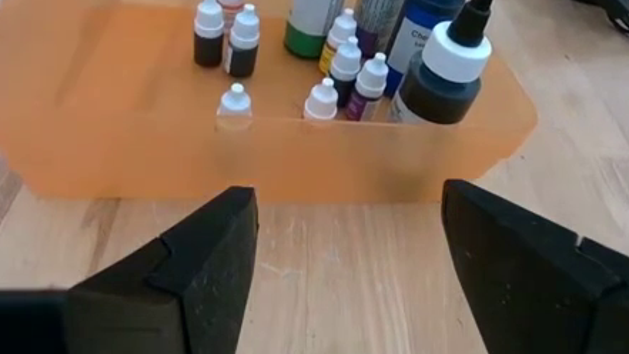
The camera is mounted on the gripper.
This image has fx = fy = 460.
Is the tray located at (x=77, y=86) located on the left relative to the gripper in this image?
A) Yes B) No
A
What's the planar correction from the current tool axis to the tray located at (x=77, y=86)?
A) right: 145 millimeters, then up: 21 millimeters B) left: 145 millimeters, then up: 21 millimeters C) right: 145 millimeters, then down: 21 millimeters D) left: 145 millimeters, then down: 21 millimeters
D
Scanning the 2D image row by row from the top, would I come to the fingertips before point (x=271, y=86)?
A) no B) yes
A
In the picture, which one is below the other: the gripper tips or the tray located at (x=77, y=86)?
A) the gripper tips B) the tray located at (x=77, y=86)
A
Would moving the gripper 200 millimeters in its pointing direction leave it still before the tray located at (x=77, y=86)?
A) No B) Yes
A
